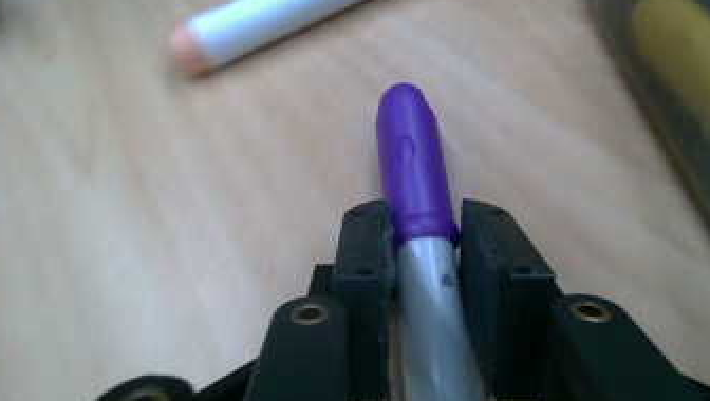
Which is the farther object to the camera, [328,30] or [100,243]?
[328,30]

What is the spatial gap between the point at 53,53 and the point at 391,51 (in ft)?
0.36

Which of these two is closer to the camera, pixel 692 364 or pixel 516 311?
pixel 516 311

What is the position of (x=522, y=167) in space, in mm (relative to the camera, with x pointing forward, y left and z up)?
(124, -46, 9)

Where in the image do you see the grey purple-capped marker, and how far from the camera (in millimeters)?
[417, 169], 94 millimeters

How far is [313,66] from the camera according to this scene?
14.6cm

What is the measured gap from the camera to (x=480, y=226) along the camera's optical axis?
8.1 cm

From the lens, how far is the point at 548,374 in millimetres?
66

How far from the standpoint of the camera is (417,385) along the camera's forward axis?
7.6 centimetres

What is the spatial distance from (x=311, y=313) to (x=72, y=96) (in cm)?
12.2

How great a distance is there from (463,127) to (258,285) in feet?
0.23

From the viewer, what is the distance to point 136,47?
0.15 m

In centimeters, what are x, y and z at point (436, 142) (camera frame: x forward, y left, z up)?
(10.1, -1.8, 1.3)

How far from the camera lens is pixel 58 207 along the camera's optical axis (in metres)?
0.13

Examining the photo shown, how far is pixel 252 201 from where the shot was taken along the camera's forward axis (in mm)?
124

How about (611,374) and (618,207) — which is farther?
(618,207)

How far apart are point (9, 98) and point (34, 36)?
2.6 cm

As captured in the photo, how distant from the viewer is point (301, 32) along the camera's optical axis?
0.502 ft
